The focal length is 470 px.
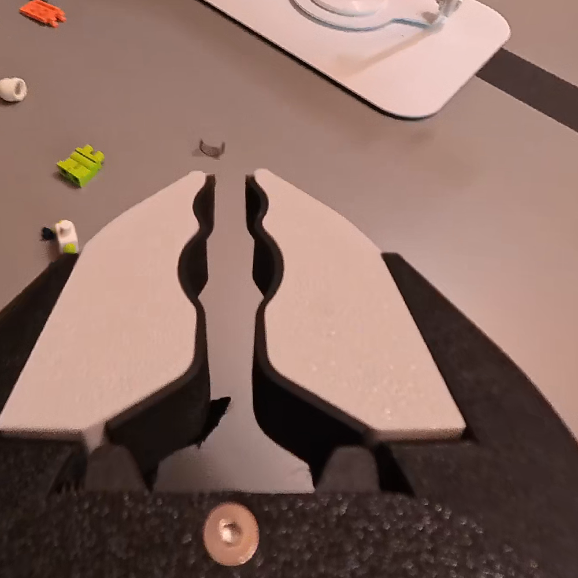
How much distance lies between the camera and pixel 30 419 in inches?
2.54

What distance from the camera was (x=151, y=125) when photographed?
0.825 feet

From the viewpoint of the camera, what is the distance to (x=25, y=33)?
0.27 metres

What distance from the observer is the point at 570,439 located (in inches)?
2.85

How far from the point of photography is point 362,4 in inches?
12.69

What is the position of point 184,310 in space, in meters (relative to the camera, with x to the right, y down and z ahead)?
(-0.019, 0.003, 0.082)

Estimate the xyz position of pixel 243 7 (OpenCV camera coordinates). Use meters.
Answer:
(-0.035, -0.209, 0.310)

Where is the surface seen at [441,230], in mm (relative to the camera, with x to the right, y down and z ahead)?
(78, -35, 259)

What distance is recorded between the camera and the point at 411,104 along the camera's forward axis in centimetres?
29.4

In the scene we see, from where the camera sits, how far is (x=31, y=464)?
0.06 m

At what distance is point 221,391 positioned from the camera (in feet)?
0.66

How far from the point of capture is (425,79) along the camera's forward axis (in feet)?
1.01
